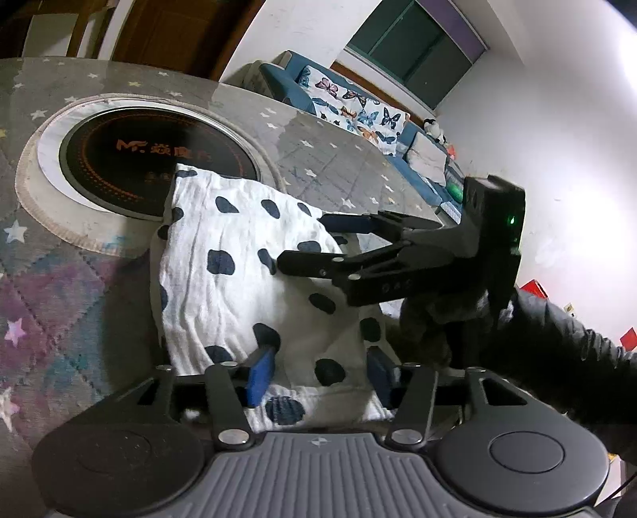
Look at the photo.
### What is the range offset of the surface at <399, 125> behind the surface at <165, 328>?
7 feet more distance.

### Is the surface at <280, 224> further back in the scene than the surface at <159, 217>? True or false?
True.

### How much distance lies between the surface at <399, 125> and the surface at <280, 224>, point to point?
It's about 9 feet.

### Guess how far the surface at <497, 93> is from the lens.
I'd say 8 feet.

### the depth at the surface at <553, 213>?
7 feet or so.

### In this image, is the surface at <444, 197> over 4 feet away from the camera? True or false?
True.

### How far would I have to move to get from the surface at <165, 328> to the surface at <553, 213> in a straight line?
approx 11 feet

